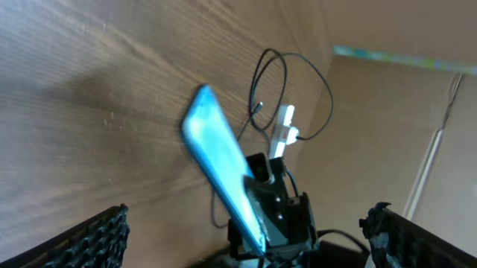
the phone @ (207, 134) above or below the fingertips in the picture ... above
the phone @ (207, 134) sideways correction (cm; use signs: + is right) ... -2.3
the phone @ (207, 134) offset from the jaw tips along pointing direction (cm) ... 9.2
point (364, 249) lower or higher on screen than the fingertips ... lower
